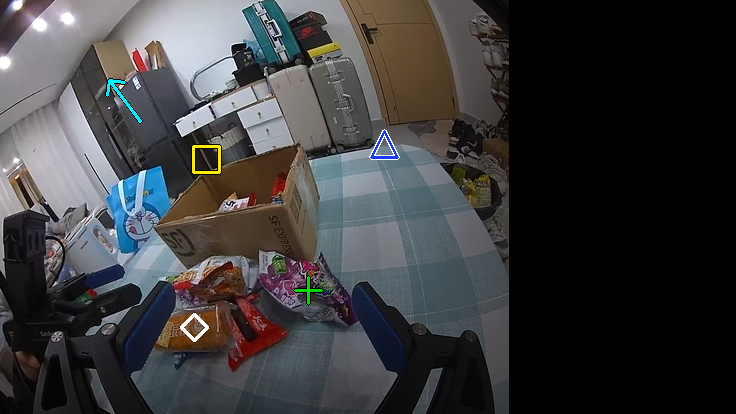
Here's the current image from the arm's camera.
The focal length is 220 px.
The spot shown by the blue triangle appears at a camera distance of 149.1 cm.
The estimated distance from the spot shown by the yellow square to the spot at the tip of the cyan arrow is 165.4 cm.
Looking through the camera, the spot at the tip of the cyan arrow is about 175.9 cm away.
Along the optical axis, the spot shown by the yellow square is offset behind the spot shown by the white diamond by 207.7 cm.
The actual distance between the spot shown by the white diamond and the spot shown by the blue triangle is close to 185.8 cm.
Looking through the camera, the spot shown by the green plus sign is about 17.0 cm away.
